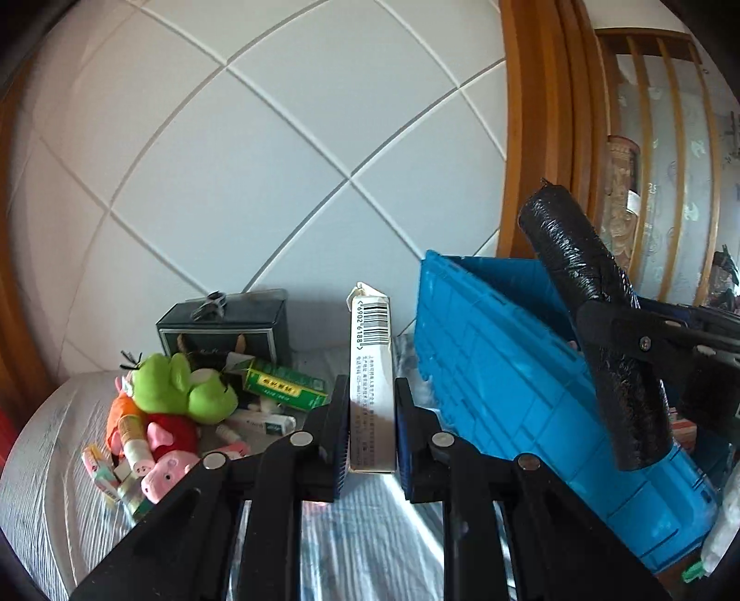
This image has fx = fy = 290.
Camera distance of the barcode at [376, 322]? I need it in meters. 0.107
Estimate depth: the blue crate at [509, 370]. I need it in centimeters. 27.2
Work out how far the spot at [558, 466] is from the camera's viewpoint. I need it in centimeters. 18.6
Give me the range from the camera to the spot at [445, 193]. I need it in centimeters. 67.9
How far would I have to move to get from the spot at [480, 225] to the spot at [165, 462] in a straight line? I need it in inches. 35.7
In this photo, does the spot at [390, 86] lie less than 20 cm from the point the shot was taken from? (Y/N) N.
